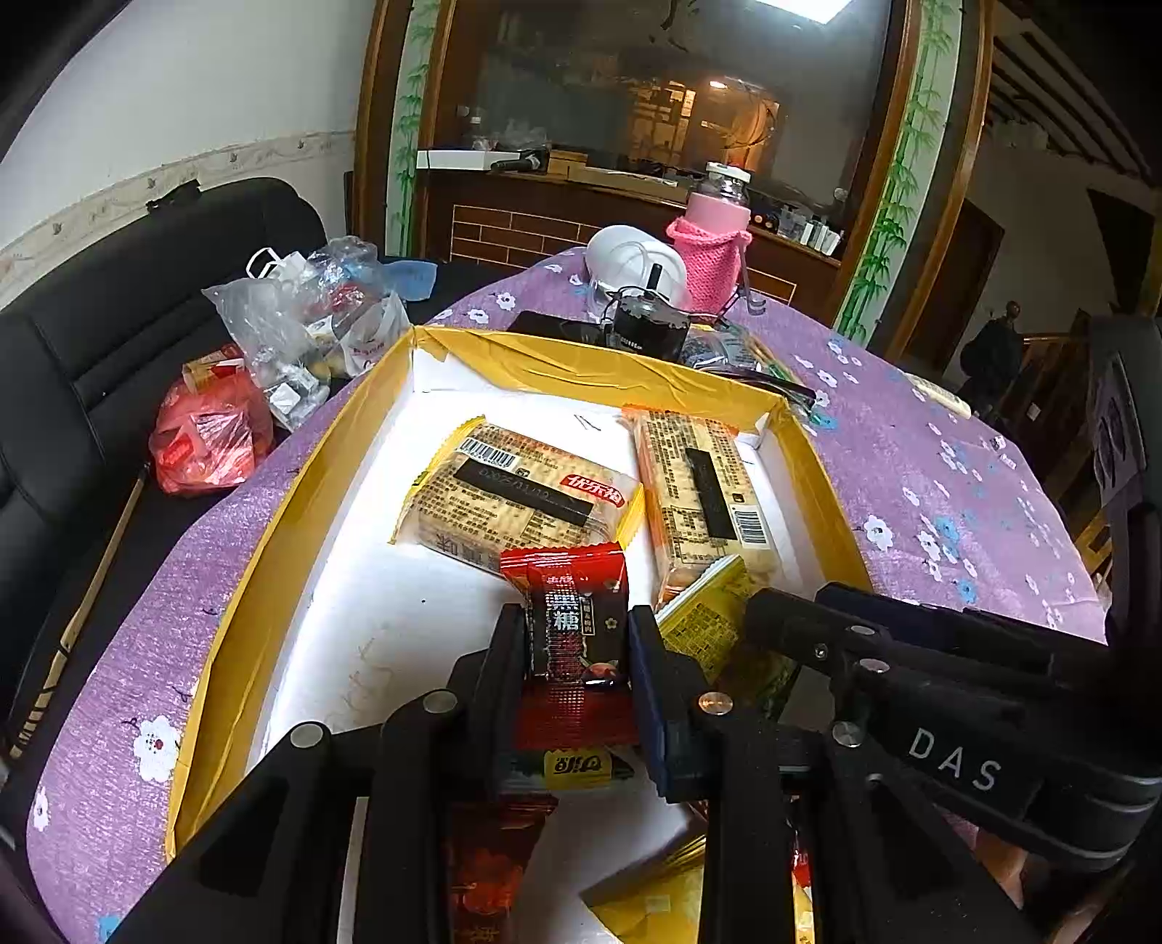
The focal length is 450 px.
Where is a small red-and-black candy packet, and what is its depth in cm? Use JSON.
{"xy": [578, 625], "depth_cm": 11.2}
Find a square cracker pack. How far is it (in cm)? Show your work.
Pixel: (520, 494)
Opposite edges: (422, 473), (628, 541)
Apparent span = √((628 − 422)² + (541 − 473)²) = 217 px
True span ≈ 9.4 cm
Distance = focal length × true span ÷ apparent span = 450 × 9.4 ÷ 217 = 19.5 cm
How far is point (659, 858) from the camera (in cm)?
10.9
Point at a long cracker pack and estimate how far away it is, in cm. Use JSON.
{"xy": [709, 494], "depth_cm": 20.7}
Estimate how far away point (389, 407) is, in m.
0.218
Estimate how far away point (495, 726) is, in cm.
7.4
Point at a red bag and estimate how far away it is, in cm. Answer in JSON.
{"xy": [208, 436], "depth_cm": 51.9}
